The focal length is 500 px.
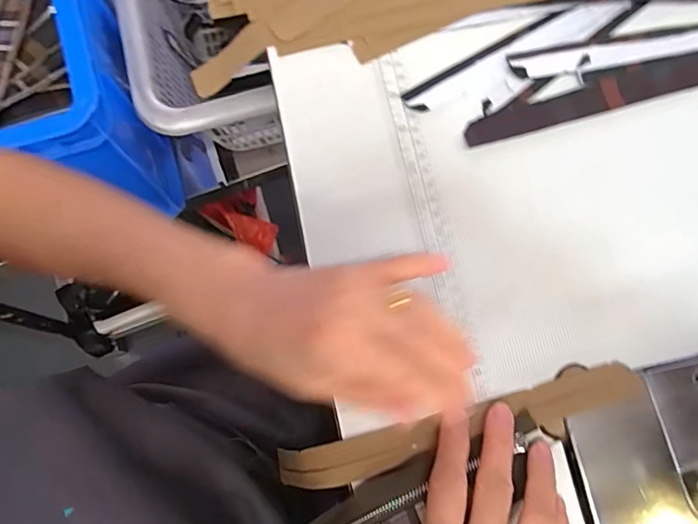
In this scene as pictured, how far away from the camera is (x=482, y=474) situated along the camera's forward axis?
24.6cm

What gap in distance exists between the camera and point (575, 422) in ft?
0.874

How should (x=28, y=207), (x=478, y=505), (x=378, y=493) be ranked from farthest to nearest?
1. (x=28, y=207)
2. (x=378, y=493)
3. (x=478, y=505)

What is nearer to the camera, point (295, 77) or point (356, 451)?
point (356, 451)

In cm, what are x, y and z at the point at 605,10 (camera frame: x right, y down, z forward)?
(17.7, -17.3, 34.3)

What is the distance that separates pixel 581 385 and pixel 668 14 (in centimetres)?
26.4

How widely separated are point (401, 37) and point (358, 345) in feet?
0.761

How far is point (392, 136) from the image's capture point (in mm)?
332

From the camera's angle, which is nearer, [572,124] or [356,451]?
[356,451]

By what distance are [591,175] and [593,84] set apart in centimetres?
6.4

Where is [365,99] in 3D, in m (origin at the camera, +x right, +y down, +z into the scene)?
(0.012, -0.107, 0.340)

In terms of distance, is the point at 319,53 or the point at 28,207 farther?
the point at 319,53

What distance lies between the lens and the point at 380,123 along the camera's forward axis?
335 millimetres

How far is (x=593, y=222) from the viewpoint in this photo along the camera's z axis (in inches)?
12.09

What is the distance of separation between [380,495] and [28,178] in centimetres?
26.4

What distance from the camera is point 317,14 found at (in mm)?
351

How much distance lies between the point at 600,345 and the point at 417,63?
0.218 m

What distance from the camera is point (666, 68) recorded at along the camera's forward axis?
0.327 m

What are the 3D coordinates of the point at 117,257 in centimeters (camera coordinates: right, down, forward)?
(-11.8, -0.2, 27.0)

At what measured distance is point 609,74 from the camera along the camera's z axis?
12.91 inches

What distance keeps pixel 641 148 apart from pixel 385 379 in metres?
0.235

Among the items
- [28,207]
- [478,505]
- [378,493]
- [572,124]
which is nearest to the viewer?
[478,505]

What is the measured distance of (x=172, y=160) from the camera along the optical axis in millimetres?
623
